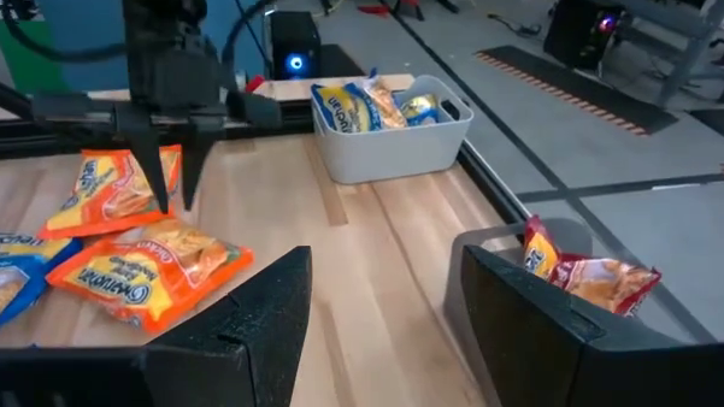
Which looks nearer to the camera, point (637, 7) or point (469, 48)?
point (637, 7)

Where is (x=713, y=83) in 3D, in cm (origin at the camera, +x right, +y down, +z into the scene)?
(252.0, -85.8, 280.1)

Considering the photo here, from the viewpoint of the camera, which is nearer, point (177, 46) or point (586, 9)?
point (177, 46)

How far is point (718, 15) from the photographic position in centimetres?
228.6

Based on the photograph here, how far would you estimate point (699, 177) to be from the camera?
2.03 metres

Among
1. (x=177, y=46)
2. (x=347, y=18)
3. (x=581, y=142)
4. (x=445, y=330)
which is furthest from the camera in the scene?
(x=347, y=18)

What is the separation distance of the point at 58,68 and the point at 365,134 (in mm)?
1440

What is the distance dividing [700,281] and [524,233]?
1.67m

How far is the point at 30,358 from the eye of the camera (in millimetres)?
34

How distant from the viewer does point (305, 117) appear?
586 mm

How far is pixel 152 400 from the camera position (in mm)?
35

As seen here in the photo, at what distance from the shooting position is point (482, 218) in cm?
47.7

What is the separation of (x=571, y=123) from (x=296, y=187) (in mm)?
2365

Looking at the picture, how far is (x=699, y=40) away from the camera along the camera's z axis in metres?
2.35

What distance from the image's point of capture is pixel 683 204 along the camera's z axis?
186.1cm

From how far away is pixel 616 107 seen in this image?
2.57m

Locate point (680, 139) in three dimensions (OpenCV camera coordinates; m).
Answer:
(1.892, -0.383, 2.324)

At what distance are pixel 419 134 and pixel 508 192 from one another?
135mm

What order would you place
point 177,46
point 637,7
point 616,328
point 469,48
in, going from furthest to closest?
point 469,48 → point 637,7 → point 177,46 → point 616,328

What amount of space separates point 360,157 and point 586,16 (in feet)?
10.34

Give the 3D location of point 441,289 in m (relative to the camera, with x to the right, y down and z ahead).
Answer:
(0.079, 0.086, 0.393)

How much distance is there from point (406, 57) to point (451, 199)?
274.6 cm

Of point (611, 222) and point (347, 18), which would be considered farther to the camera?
point (347, 18)
